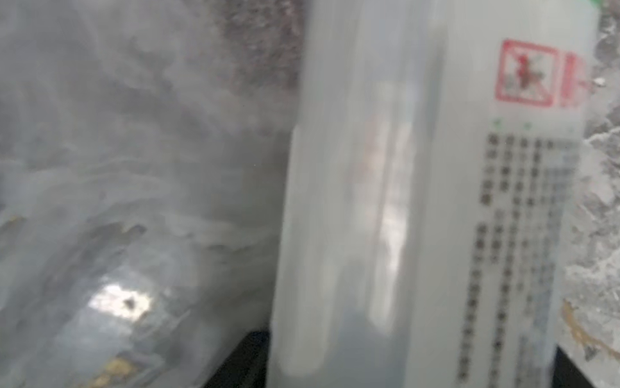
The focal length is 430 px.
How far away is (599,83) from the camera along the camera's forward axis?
0.09 meters

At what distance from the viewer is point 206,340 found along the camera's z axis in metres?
0.11

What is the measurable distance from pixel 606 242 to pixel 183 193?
0.10 m

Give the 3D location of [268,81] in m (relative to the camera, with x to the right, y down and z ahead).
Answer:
(-0.008, -0.023, 0.094)

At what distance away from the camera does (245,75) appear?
93 mm

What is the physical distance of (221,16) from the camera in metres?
0.09

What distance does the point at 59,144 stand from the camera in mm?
96

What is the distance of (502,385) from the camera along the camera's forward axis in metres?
0.06

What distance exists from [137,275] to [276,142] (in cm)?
3.8

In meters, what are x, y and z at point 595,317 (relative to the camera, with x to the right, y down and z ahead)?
(0.076, 0.031, 0.108)

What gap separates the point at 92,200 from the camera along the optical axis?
99mm

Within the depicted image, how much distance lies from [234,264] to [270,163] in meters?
0.02

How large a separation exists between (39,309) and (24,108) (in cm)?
3.7

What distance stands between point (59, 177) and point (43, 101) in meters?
0.01

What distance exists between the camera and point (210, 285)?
103 millimetres

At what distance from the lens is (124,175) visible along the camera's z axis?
9.8 centimetres

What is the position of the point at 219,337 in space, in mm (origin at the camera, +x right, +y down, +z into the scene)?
(-18, 28, 106)

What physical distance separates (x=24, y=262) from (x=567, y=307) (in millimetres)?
123
